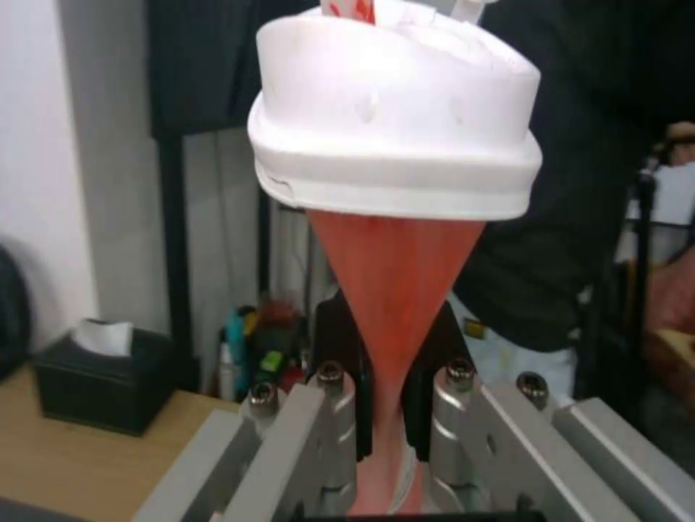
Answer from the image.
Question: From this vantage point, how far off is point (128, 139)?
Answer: about 73.4 centimeters

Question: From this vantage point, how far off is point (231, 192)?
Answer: about 116.5 centimeters

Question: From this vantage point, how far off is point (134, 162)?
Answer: about 75.6 centimeters

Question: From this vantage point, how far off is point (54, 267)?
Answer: about 72.1 centimeters

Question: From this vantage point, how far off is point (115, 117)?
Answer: about 70.1 centimeters

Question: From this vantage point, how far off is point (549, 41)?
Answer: about 58.6 centimeters

